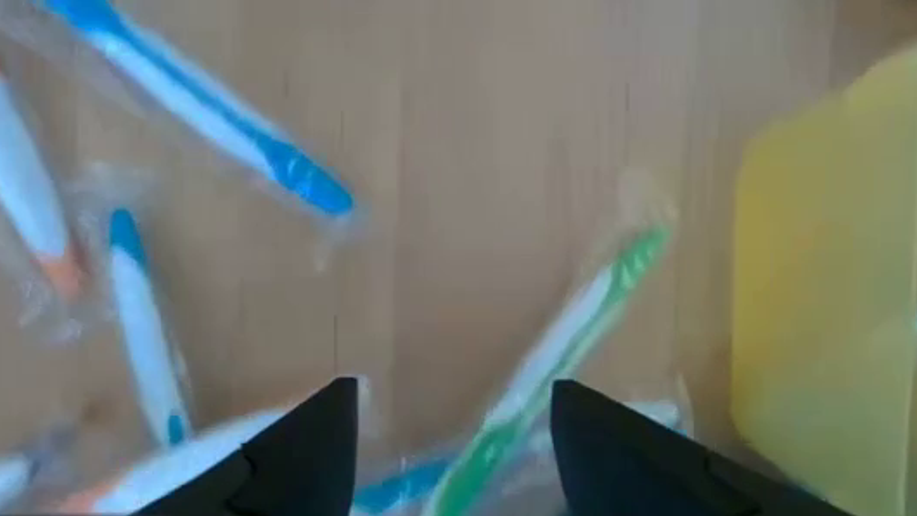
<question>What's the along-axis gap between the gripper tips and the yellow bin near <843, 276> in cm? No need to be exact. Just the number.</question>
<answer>4</answer>
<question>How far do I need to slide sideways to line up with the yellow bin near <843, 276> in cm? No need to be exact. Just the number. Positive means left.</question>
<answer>-10</answer>
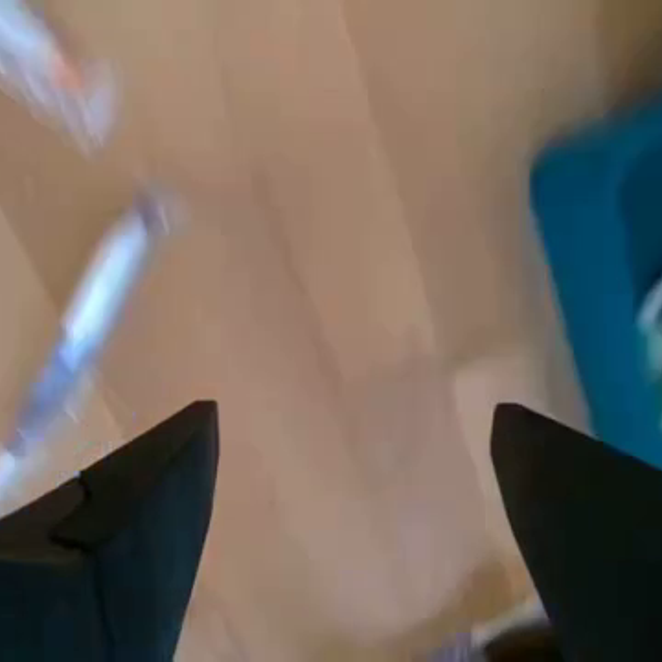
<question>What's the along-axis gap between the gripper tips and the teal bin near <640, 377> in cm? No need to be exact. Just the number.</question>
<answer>10</answer>
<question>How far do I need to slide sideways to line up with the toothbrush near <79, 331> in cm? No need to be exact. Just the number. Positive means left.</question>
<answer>+10</answer>
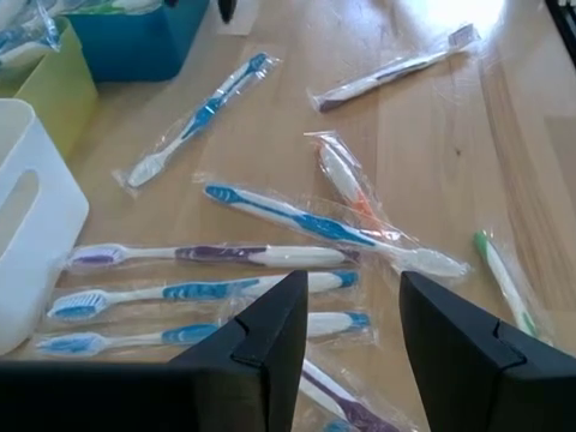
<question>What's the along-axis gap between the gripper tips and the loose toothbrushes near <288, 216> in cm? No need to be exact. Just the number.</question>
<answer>15</answer>
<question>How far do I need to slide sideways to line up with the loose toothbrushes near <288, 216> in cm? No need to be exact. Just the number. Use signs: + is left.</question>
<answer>+3</answer>
